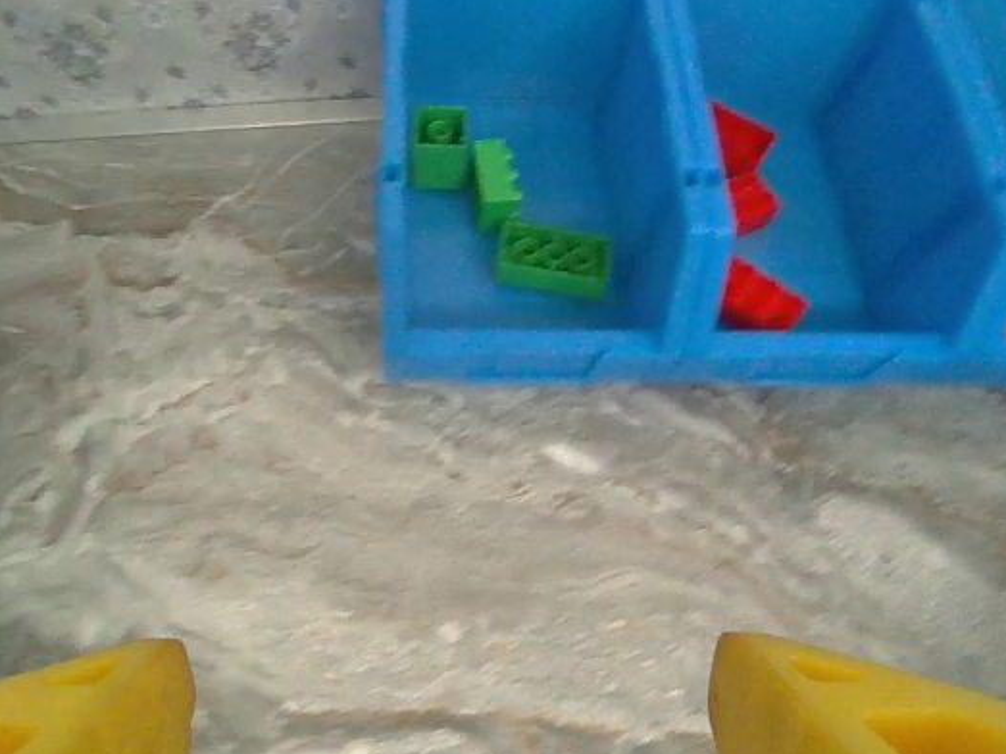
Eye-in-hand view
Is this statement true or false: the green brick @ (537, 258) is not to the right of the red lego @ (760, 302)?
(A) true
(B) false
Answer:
A
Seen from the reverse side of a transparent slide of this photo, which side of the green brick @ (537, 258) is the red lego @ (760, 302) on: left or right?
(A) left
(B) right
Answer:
A
